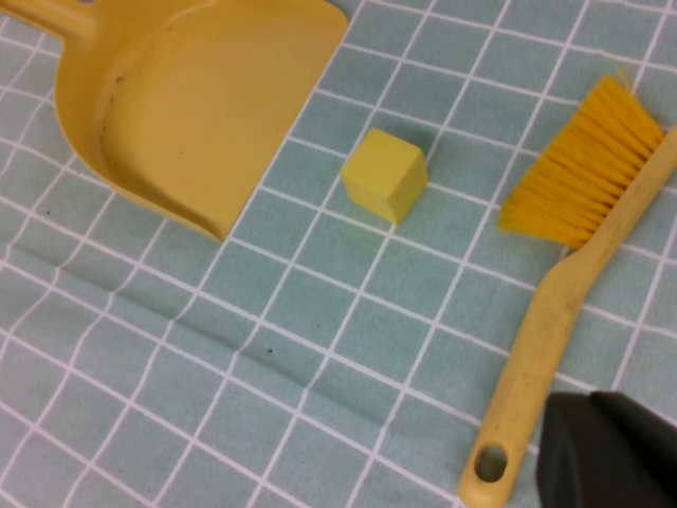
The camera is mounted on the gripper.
range to the brush handle at column 540, row 348 ... 31.5 cm.
camera depth of the cube at column 386, row 175 ... 35.0 cm.
true distance the brush handle at column 540, row 348 to the cube at column 386, row 175 ... 12.1 cm.
the point at column 179, row 139 camera depth ... 43.3 cm.
est. distance the point at column 522, row 137 to the point at column 179, row 139 ... 22.3 cm.
the point at column 382, row 112 camera depth ... 40.6 cm.
